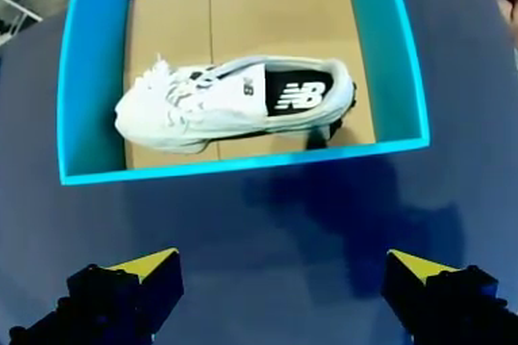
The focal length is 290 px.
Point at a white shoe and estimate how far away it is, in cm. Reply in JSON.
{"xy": [237, 100], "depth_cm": 26.8}
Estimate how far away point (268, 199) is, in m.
0.373
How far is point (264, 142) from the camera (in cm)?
37.7
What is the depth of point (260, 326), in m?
0.368
